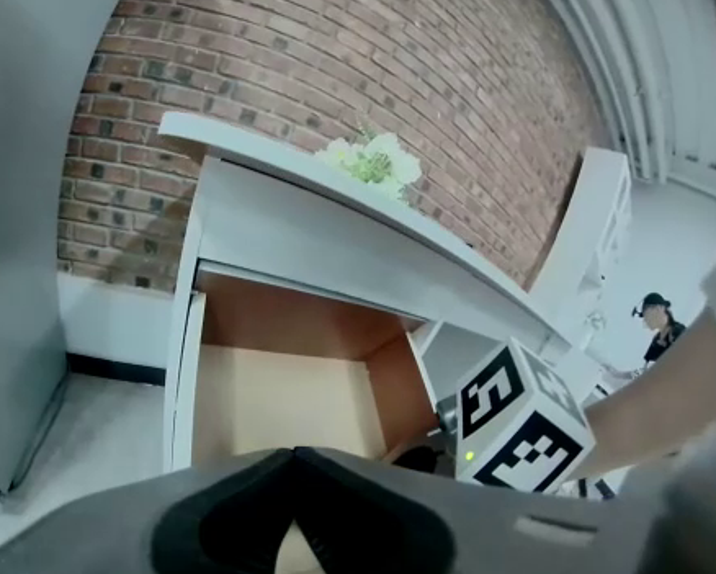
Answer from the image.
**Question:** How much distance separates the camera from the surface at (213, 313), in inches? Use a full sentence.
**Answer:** Along the camera's viewing axis, the surface at (213, 313) is 9.1 inches out.

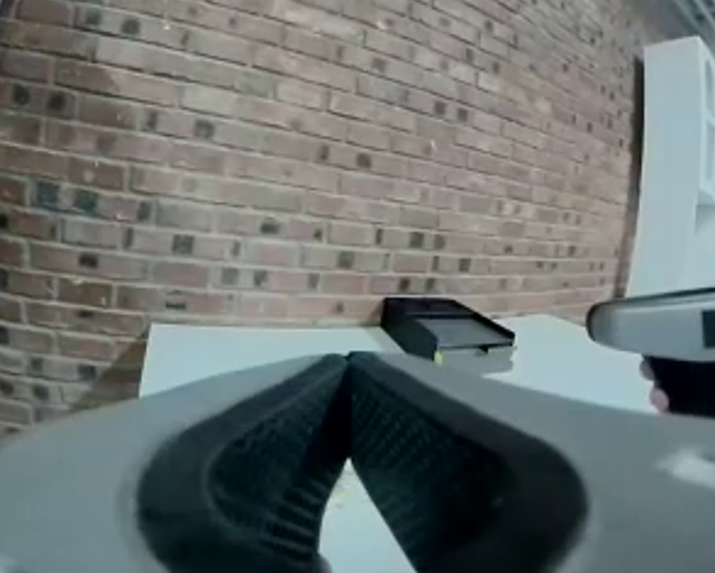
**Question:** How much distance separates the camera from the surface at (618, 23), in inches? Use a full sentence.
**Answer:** Along the camera's viewing axis, the surface at (618, 23) is 45.6 inches out.

